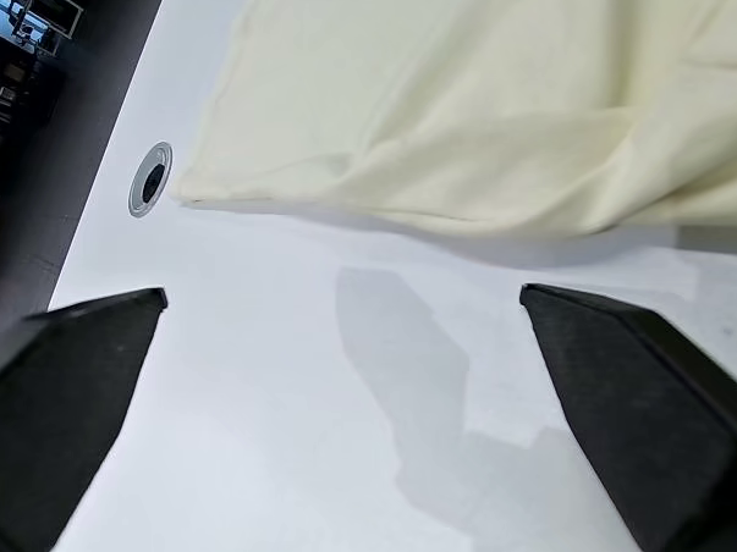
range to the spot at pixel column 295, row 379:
163 millimeters.
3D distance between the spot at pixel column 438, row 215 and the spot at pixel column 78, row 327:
108 millimeters.
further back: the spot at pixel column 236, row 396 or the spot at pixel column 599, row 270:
The spot at pixel column 236, row 396.
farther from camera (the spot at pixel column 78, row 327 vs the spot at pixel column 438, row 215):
The spot at pixel column 438, row 215.
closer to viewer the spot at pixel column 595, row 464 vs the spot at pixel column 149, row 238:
The spot at pixel column 595, row 464.
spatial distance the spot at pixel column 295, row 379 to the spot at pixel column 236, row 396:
38 millimeters.
